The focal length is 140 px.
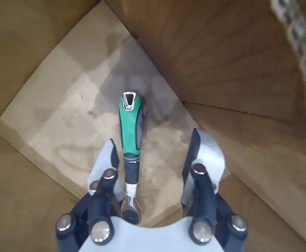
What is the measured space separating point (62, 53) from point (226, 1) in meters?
0.182

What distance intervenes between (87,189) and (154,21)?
0.227 meters

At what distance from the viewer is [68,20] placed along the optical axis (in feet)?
0.450

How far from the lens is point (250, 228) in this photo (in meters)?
0.137

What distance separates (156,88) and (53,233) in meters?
0.214

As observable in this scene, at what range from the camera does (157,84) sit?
170mm

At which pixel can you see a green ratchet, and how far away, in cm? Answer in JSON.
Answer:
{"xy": [130, 130], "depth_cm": 15.9}

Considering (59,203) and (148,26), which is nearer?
(148,26)

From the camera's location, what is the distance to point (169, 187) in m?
0.210

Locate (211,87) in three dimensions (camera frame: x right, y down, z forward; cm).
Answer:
(3.5, -2.2, 7.9)

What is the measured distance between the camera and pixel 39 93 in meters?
0.169

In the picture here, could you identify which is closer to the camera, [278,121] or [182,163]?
[278,121]

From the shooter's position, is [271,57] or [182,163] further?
[182,163]

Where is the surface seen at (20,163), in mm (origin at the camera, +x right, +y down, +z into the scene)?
(-178, 50, 178)

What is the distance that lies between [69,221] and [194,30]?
106 mm

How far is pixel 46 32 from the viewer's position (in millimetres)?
130

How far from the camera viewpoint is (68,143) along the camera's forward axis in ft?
0.607

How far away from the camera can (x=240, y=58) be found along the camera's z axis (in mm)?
45
